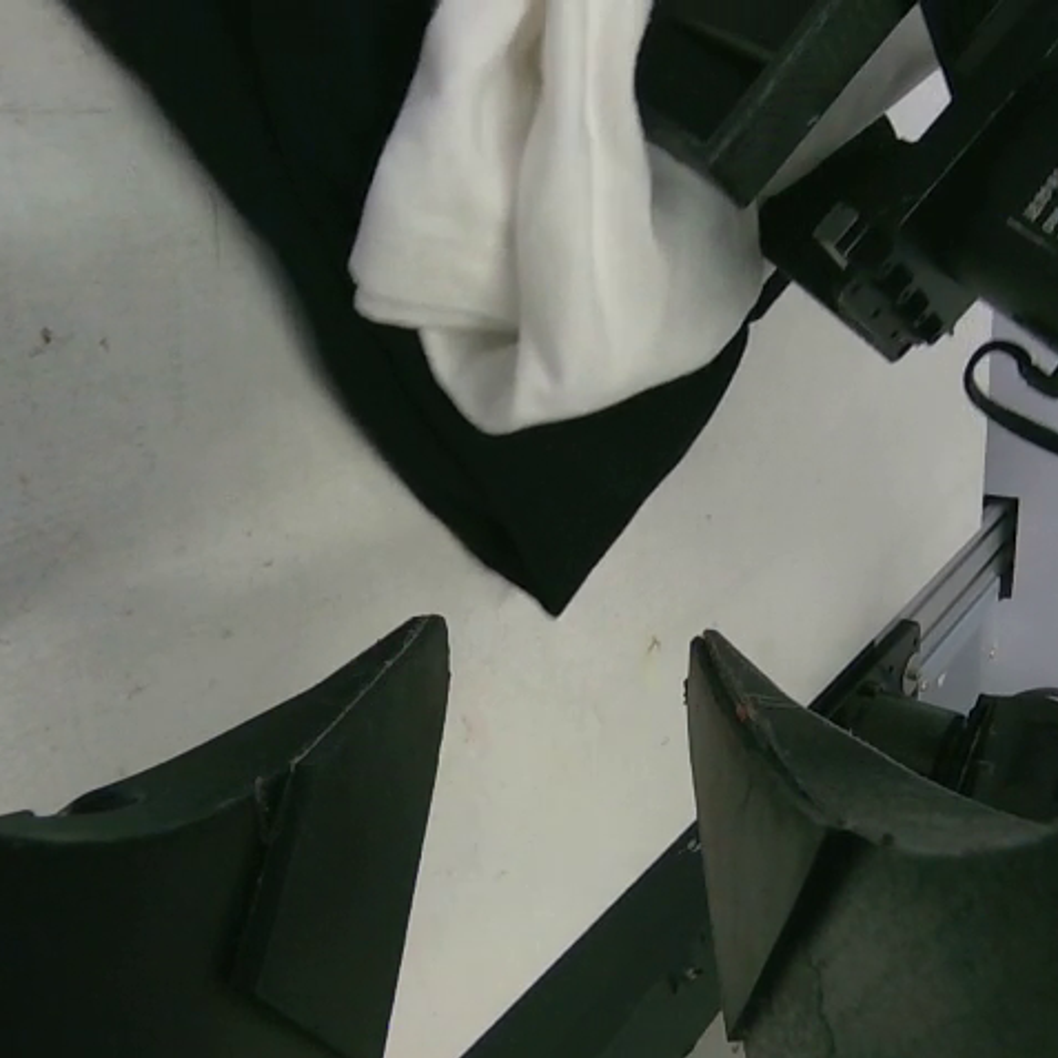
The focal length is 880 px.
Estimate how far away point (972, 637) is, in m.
0.717
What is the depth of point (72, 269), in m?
0.180
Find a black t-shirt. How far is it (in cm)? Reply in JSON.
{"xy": [280, 89], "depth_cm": 19.2}
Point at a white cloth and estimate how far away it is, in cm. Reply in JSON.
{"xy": [566, 267], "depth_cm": 18.4}
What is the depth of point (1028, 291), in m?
0.198
